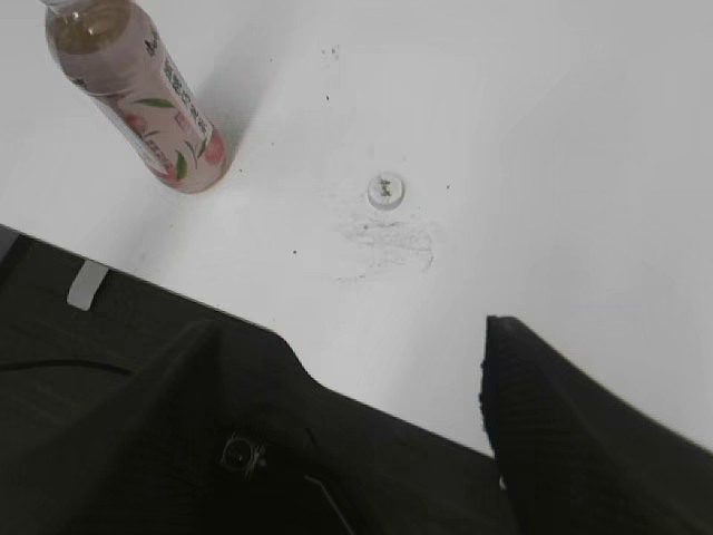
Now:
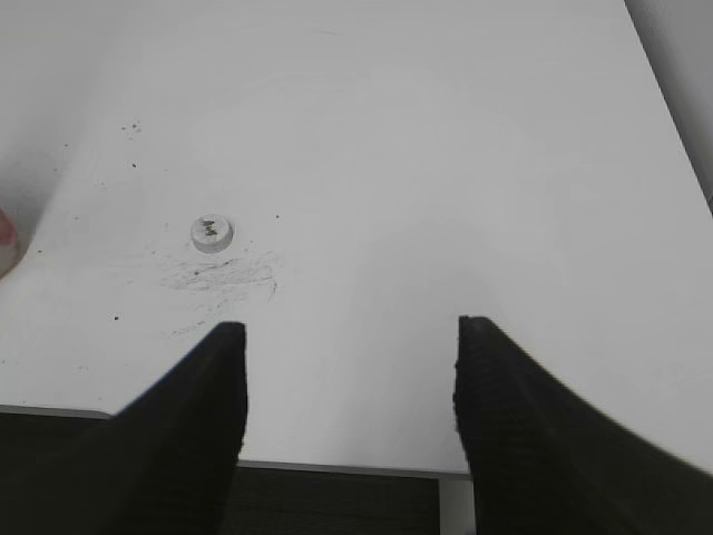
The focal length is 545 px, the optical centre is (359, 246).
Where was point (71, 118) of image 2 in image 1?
[278, 31]
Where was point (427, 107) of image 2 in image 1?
[638, 91]
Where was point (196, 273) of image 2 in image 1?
[365, 227]
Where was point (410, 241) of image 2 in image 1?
[572, 247]
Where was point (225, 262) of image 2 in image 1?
[392, 223]
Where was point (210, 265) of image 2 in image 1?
[378, 223]
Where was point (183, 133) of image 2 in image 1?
[377, 70]
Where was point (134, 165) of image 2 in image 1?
[327, 98]
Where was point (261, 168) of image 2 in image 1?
[443, 128]
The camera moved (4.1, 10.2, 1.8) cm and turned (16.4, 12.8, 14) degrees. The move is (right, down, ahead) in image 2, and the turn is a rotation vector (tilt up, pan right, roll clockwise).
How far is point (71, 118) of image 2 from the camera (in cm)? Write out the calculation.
In image 1: (278, 31)
Lens distortion: small
With the camera's turn undone = (278, 31) rotated by (-16.4, -12.8, -14) degrees = (125, 228)
Disparity in y = 228 - 118 = 110 px
Pixels from centre = 228 - 246 = -18 px
Depth = (focal length × move down - pixels from centre × move ahead) / disparity = (545 × 10.2 - (-18) × 1.8) / 110 = (5559 - (-32.4)) / 110 = 5591.4 / 110 = 50.8 cm
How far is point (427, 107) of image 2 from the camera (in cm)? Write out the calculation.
In image 1: (638, 91)
Lens distortion: small
With the camera's turn undone = (638, 91) rotated by (-16.4, -12.8, -14) degrees = (468, 215)
Disparity in y = 215 - 107 = 108 px
Pixels from centre = 215 - 246 = -31 px
Depth = (focal length × move down - pixels from centre × move ahead) / disparity = (545 × 10.2 - (-31) × 1.8) / 108 = (5559 - (-55.8)) / 108 = 5614.8 / 108 = 52.0 cm
